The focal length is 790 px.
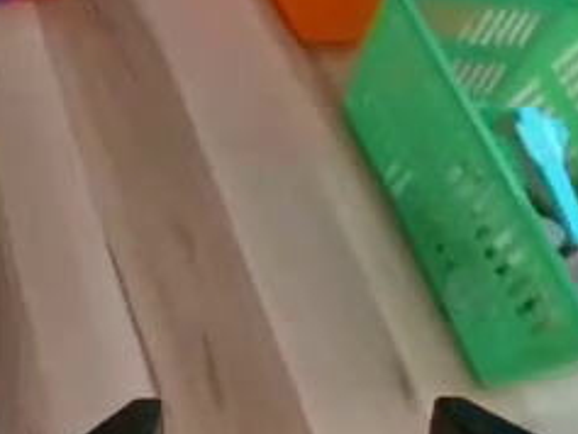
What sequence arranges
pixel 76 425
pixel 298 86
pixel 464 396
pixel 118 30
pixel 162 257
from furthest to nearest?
pixel 298 86
pixel 118 30
pixel 464 396
pixel 162 257
pixel 76 425

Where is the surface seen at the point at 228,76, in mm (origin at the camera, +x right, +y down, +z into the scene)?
(-23, -51, 295)

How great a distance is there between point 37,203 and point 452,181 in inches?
5.10

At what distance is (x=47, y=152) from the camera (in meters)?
0.24

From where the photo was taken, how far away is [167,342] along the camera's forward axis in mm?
218

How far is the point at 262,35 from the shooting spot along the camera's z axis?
31.8 centimetres

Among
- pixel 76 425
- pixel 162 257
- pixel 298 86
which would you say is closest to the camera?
pixel 76 425

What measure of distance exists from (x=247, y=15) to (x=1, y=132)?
124 mm

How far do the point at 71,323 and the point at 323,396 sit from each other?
3.03 inches

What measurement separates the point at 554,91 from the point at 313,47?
10.4cm

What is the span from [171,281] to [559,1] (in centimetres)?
20.4

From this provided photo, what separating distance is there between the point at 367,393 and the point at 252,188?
78mm

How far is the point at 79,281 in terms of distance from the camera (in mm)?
216

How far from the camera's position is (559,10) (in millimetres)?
338

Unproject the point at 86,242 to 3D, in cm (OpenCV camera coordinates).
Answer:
(-5.8, 0.7, 22.4)

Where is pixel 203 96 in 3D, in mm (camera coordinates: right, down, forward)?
(-31, -42, 283)

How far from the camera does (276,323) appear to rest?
0.24 m

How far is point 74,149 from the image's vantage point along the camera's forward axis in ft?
0.79

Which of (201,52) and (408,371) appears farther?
(201,52)

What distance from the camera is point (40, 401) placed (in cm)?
19.0

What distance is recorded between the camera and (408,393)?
24.8cm

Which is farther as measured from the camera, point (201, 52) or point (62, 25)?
point (201, 52)
